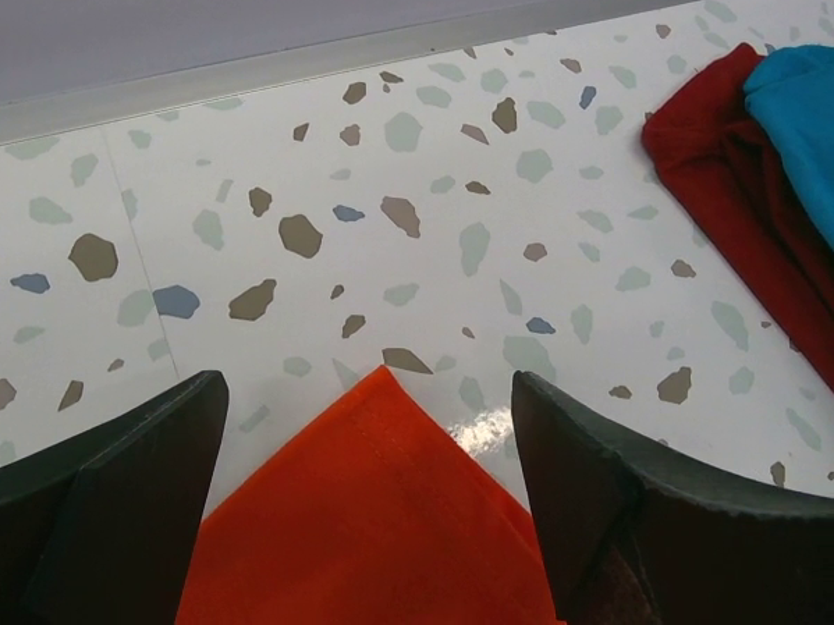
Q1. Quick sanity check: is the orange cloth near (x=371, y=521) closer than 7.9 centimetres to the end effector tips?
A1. yes

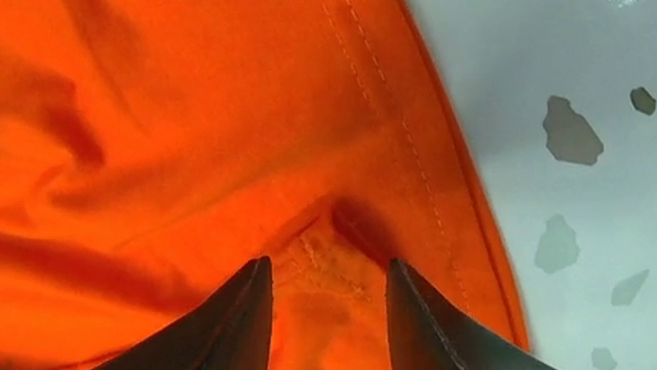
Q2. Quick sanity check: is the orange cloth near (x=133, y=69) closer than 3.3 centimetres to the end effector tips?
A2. no

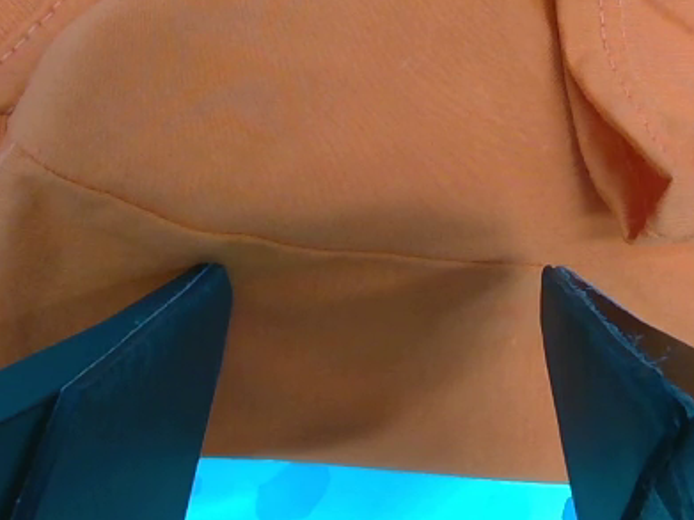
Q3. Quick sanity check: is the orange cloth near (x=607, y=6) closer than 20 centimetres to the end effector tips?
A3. yes

